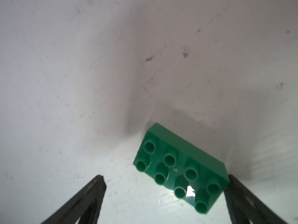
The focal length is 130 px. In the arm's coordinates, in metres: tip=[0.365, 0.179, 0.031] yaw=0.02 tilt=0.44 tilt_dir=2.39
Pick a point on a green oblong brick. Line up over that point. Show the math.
Green oblong brick: pixel (180, 172)
Spot straight below the gripper: (165, 181)
Gap right in the picture: about 0.011 m
Gap up in the picture: about 0.009 m
Picture right, in the arm's axes = (cos(yaw), sin(yaw)) = (cos(0.02), sin(0.02)) = (1.000, 0.020)
Picture up, in the arm's axes = (-sin(yaw), cos(yaw)) = (-0.020, 1.000)
Move = gap right * picture right + gap up * picture up = 0.011 * (1.000, 0.020) + 0.009 * (-0.020, 1.000) = (0.011, 0.009) m
Goal = tip + move = (0.365, 0.179) + (0.011, 0.009) = (0.376, 0.188) m
Length of the move = sqrt(0.011^2 + 0.009^2) = 0.014 m
Already lined up (within 0.02 m)? 0.014 < 0.02, so yes
